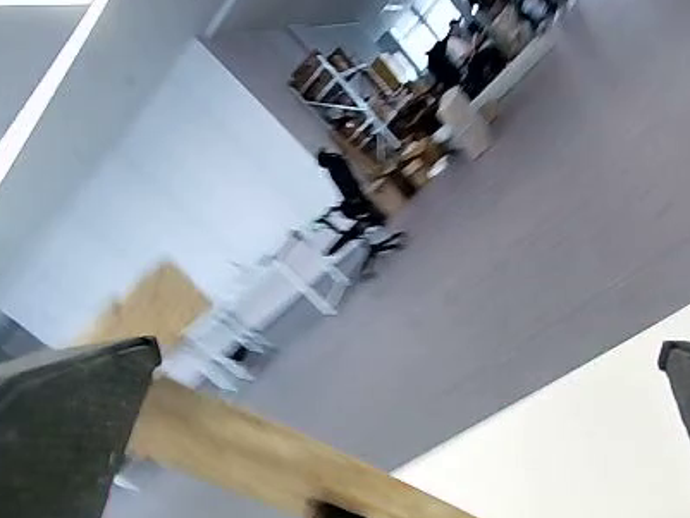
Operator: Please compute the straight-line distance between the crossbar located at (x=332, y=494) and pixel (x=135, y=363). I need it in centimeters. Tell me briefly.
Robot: I get 12.0 cm.
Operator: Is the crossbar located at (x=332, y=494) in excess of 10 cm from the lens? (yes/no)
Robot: yes
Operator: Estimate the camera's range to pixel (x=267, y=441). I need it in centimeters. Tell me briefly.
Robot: Maybe 17.4 cm.
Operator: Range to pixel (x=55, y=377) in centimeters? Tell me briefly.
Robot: About 7.4 cm from the camera.
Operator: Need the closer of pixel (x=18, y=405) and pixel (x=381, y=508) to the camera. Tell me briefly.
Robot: That's pixel (x=18, y=405).
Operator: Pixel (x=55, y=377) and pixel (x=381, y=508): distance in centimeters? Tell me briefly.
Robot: About 15.7 cm, straight-line.
